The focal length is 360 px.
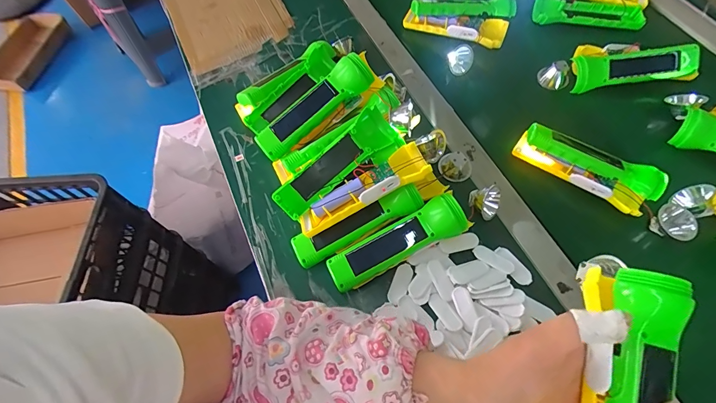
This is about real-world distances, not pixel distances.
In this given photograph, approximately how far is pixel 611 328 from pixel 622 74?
0.442m

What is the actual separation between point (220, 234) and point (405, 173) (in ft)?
2.515

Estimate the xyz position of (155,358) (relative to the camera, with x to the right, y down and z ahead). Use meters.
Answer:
(-0.134, 0.104, 0.236)

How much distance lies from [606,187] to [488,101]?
8.85 inches

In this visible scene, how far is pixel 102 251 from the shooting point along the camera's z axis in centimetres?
62.3

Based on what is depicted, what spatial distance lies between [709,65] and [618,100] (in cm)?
14.1

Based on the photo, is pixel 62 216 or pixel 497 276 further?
pixel 62 216

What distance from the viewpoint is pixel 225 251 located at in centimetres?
102.2

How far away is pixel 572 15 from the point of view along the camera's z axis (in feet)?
1.886

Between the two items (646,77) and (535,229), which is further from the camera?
(646,77)

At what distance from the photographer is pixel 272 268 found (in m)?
0.441

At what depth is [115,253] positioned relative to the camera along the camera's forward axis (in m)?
0.660

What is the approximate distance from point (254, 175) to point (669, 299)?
447mm

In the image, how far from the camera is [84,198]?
2.148 feet

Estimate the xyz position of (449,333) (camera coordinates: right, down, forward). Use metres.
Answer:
(0.098, 0.142, 0.382)

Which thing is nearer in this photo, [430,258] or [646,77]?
[430,258]

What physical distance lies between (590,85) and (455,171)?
0.815 ft

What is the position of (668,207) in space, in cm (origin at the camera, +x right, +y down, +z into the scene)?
(36.3, 0.7, 41.7)

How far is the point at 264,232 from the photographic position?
46.2 cm

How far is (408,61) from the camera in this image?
1.805ft

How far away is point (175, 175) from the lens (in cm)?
79.9

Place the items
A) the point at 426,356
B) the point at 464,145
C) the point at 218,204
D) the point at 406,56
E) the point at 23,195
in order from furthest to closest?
the point at 218,204
the point at 23,195
the point at 406,56
the point at 464,145
the point at 426,356

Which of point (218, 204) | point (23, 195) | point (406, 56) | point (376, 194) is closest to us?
point (376, 194)
